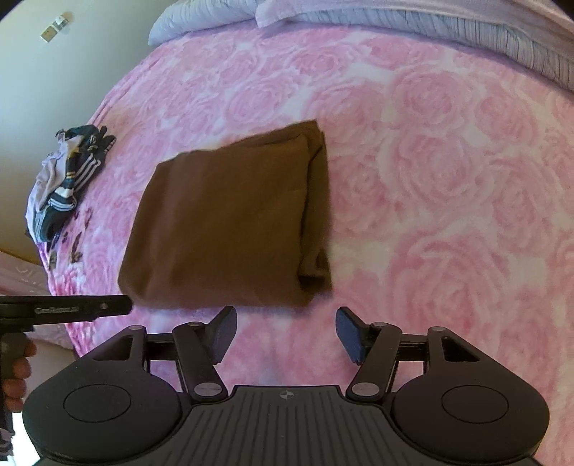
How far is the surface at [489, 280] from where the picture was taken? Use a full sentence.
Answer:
Relative to the camera, the surface at [489, 280] sits at a depth of 19.2 centimetres.
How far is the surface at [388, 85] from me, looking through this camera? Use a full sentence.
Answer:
Measured from the camera, the surface at [388, 85] is 30.9 centimetres away.
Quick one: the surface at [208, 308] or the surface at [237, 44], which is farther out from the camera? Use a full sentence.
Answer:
Comparing the surface at [208, 308] and the surface at [237, 44], the more distant object is the surface at [237, 44].
